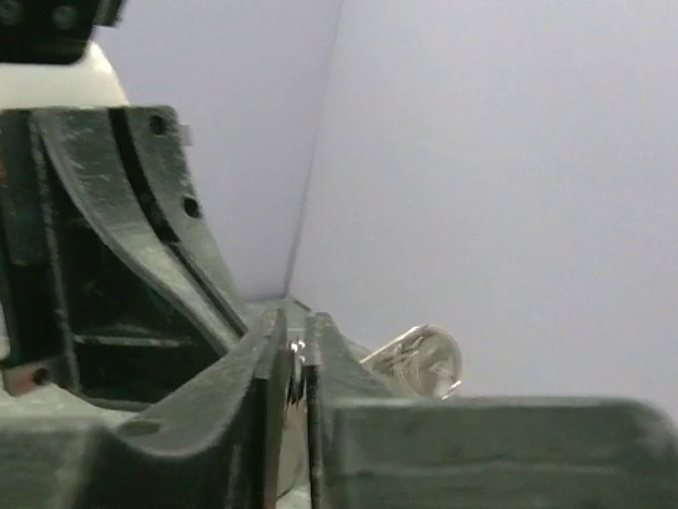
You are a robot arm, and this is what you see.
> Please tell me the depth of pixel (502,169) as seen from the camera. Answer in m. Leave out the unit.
0.709
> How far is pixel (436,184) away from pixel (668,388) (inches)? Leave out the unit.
14.2
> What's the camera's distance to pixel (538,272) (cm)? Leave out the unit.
68.6
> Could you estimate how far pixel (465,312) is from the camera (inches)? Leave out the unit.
30.0
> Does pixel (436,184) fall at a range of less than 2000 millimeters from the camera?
yes
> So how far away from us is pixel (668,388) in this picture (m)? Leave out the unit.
0.596
